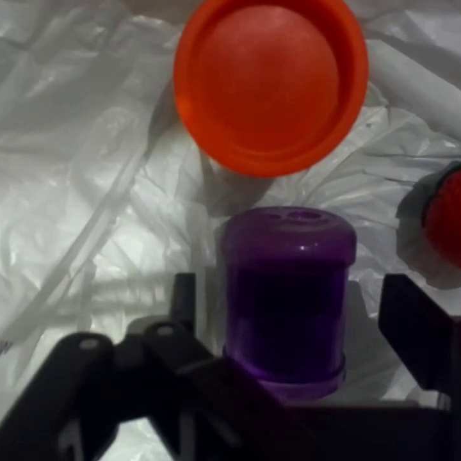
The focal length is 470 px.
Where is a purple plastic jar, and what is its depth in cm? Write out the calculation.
Pixel: (289, 307)
Edges: (224, 297), (344, 310)
Apparent size = √((344 - 224)² + (310 - 297)²) = 121 px
Actual size ≈ 3.8 cm
Distance = focal length · actual size / apparent size = 470 · 3.8 / 121 = 14.8 cm
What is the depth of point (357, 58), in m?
0.12
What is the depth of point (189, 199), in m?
0.17
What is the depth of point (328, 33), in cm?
11.6
